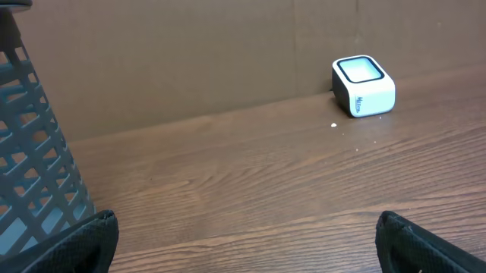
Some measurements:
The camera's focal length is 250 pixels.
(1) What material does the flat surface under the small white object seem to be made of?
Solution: Wood or wood-look laminate
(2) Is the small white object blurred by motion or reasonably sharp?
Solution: Reasonably sharp
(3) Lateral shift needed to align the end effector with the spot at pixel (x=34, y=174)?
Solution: 7.7 inches left.
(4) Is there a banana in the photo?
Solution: No, there is no banana in the photo.
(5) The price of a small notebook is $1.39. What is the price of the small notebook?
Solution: $1.39
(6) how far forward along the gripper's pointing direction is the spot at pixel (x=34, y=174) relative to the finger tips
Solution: 4.7 inches.
